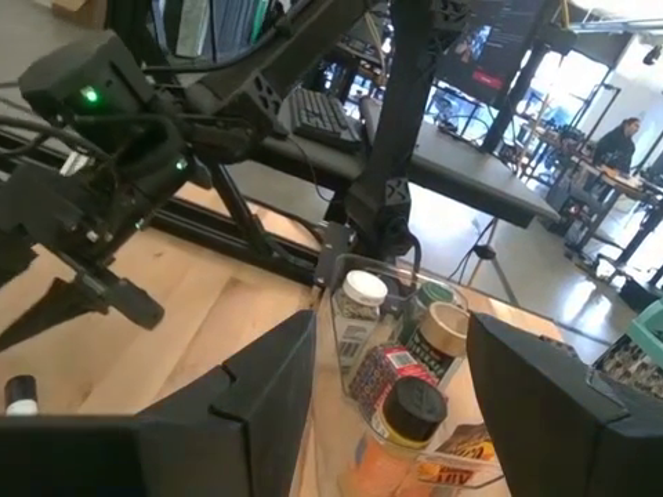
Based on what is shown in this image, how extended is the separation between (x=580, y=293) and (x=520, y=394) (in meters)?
4.157

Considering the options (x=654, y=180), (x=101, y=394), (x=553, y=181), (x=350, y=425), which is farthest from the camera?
(x=553, y=181)

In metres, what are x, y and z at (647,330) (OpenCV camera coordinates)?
(0.308, 0.080, 0.414)

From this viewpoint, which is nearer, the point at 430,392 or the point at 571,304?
the point at 430,392

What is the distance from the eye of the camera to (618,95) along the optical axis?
438.4 centimetres

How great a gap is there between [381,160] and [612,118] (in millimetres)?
4970

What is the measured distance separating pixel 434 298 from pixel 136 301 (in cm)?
29.6

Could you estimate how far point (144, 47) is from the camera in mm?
514

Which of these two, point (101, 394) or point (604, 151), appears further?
point (604, 151)

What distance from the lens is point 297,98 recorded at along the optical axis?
123.8 cm

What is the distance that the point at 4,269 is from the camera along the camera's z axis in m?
0.361

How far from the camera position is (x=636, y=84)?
14.093 feet

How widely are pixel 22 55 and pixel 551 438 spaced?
4146 mm

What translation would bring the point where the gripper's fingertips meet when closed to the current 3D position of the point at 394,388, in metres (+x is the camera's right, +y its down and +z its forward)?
(0.031, 0.088, 0.231)

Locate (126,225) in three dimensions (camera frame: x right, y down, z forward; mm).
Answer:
(-165, -18, 372)

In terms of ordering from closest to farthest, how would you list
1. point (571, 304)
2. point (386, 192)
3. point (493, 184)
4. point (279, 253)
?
point (386, 192) → point (279, 253) → point (493, 184) → point (571, 304)

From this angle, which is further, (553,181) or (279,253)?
(553,181)

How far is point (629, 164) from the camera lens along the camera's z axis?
4304 mm

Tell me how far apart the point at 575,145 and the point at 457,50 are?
14.033 feet

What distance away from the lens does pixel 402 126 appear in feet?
1.674

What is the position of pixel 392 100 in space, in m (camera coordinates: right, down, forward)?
(0.070, -0.168, 0.503)

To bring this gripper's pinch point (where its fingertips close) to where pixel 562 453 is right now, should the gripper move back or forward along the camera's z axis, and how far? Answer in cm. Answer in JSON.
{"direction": "back", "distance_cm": 4.4}

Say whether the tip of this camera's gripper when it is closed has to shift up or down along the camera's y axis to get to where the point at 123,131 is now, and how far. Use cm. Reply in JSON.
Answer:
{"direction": "up", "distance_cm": 10.8}

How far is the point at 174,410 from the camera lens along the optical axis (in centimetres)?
6.1

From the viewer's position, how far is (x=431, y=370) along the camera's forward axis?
441 millimetres

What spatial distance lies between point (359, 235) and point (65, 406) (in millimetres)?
375

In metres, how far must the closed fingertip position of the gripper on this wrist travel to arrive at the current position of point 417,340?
0.361
